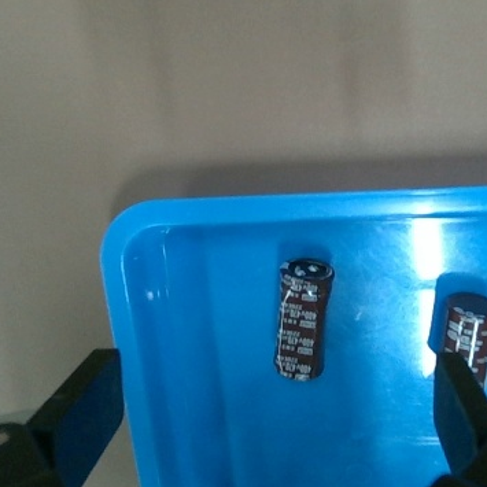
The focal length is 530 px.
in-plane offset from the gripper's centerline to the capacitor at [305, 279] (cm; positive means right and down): (0.7, 0.0)
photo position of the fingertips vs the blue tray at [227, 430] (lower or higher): higher
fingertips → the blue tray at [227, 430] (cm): 20.2
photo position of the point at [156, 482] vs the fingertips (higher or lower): lower
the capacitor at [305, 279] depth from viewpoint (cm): 27.6
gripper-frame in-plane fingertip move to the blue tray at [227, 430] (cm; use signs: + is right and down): (-4.4, 11.2)
